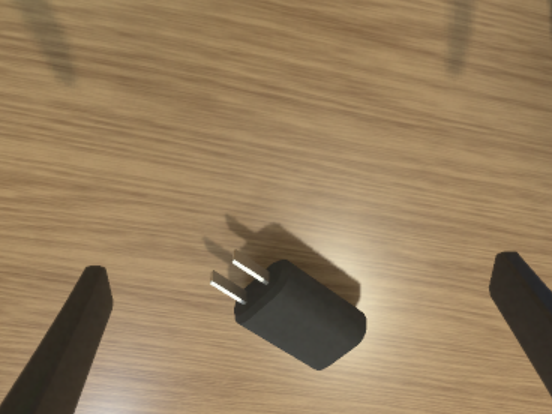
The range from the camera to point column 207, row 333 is 216 mm.
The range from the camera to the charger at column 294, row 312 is 186 mm.
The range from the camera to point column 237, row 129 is 167 mm.
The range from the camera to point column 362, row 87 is 161 mm.
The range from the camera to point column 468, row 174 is 178 mm.
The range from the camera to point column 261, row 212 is 184 mm.
